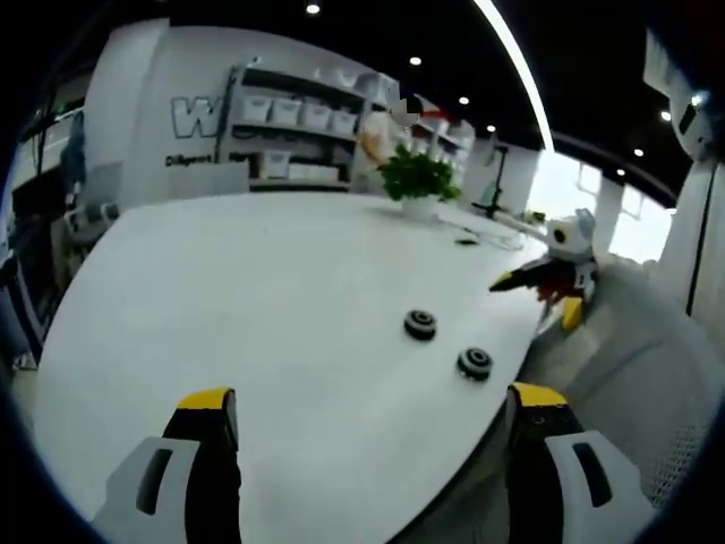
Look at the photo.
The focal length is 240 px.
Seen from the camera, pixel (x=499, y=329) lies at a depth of 33.9 centimeters.
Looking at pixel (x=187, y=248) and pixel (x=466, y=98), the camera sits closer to pixel (x=187, y=248).
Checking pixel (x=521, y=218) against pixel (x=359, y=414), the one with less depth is pixel (x=359, y=414).
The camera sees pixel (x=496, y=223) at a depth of 166.6 centimeters.
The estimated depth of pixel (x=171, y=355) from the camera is 17.5 centimeters.
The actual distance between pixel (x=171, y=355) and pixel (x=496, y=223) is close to 199.1 centimeters.
